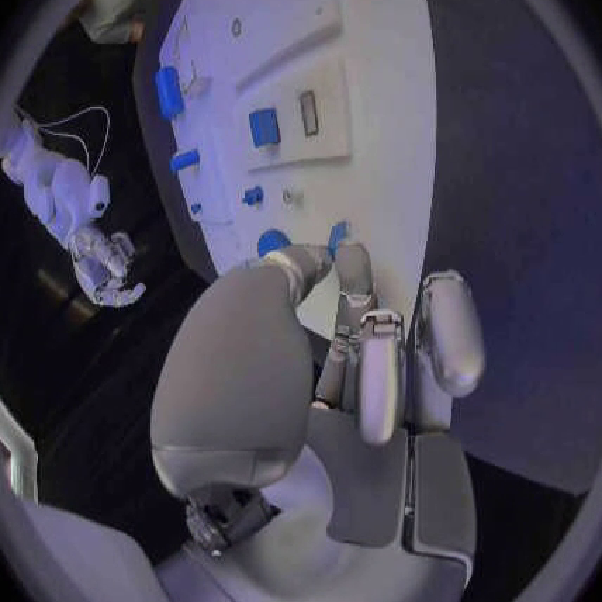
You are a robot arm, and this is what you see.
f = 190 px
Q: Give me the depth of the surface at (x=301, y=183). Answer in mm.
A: about 145 mm
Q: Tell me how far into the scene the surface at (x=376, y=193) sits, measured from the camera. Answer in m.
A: about 0.112 m
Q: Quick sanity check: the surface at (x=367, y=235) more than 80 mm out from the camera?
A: yep
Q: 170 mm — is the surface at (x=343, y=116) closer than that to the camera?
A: yep
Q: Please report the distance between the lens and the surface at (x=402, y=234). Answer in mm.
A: about 113 mm
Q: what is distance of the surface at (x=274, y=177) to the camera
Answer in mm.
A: about 159 mm
